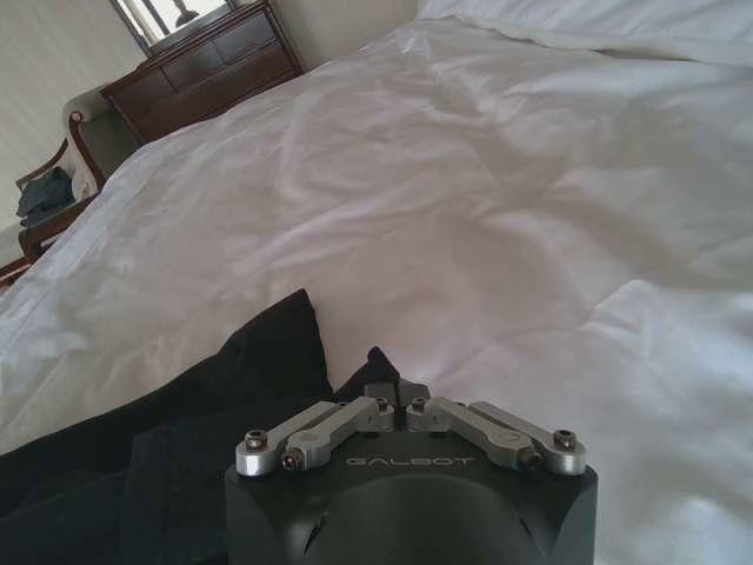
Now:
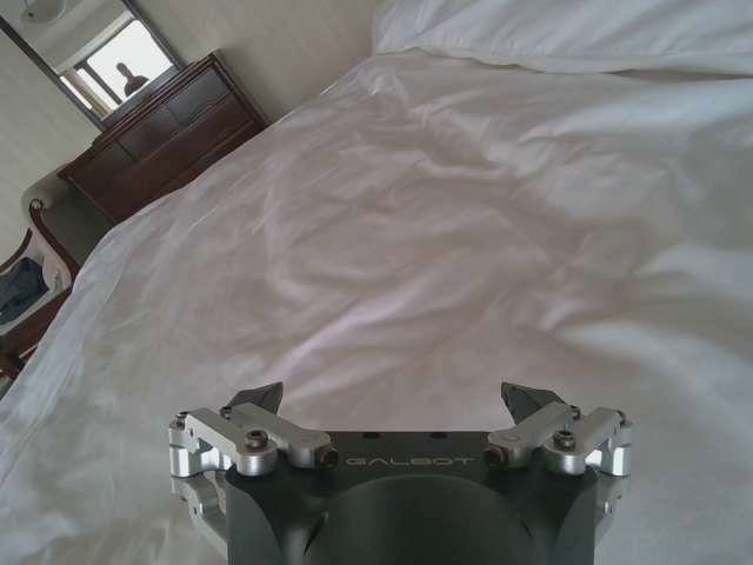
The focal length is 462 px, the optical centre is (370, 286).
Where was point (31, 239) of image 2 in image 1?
[66, 149]
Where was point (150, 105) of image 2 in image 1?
[197, 39]
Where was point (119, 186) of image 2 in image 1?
[156, 113]
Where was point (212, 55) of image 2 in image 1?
[265, 0]
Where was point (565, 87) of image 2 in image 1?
[555, 58]
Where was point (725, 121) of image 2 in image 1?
[654, 92]
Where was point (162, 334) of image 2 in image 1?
[179, 221]
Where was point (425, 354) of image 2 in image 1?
[382, 237]
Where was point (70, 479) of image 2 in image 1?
[87, 312]
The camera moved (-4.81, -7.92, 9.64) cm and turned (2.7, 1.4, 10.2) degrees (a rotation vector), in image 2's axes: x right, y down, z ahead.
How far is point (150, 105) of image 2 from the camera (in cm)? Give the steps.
Same point in image 1: (197, 39)
Lens distortion: small
Without the rotation = (197, 39) rotated by (-2.7, -1.4, -10.2) degrees = (149, 99)
Disparity in y = 99 - 105 = -6 px, too small to triangulate
Estimated depth ≈ 258.3 cm
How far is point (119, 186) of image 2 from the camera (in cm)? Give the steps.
Same point in image 1: (156, 113)
Lens distortion: small
Without the rotation = (156, 113) rotated by (-2.7, -1.4, -10.2) degrees = (120, 177)
Disparity in y = 177 - 186 = -9 px, too small to triangulate
Estimated depth ≈ 274.1 cm
